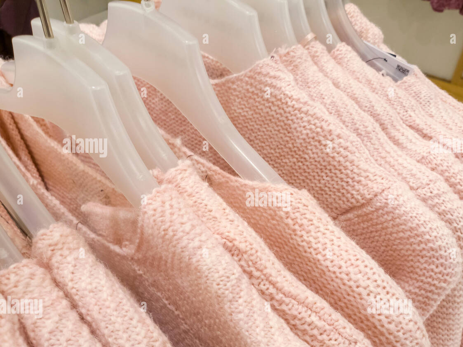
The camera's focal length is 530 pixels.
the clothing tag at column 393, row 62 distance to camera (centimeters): 65.2
